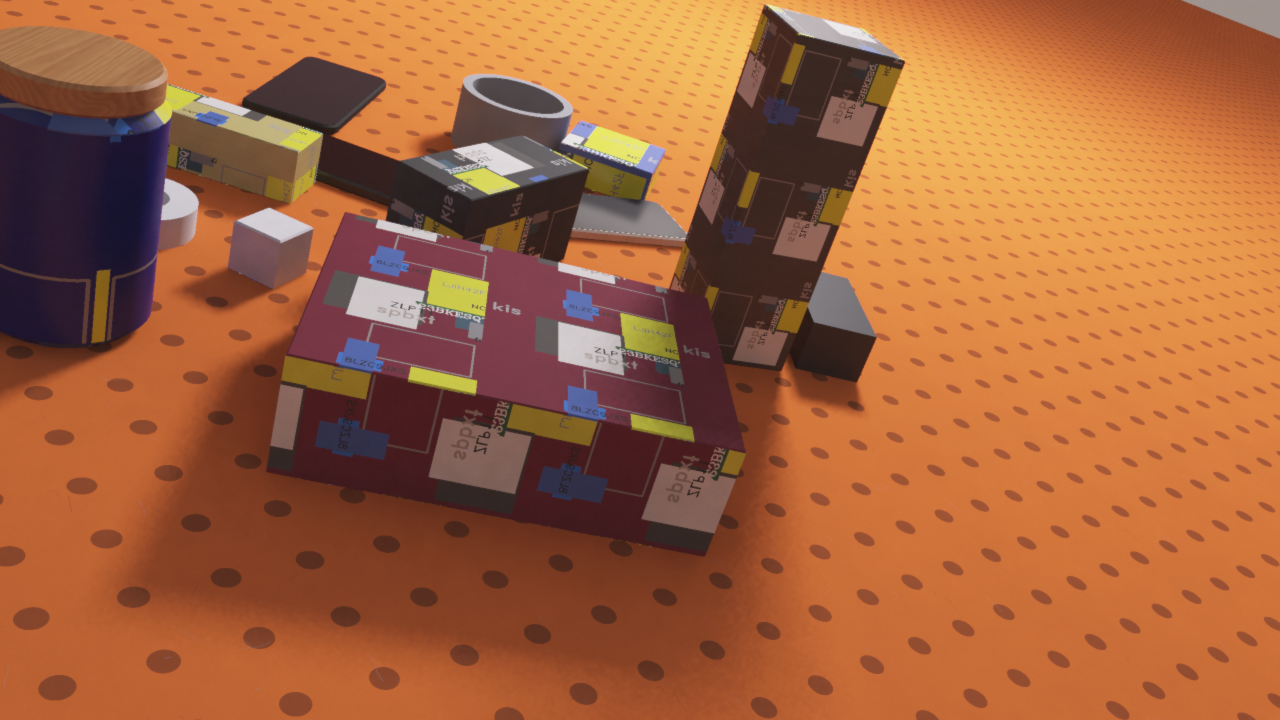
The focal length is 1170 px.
The estimated distance from the box at 783,178 to the jar at 79,184 is 37.3 centimeters.
Looking through the camera, the cube at 270,248 is about 65.1 centimeters away.
When the box at 783,178 and the phone at 316,94 are compared by camera distance, the farther is the phone.
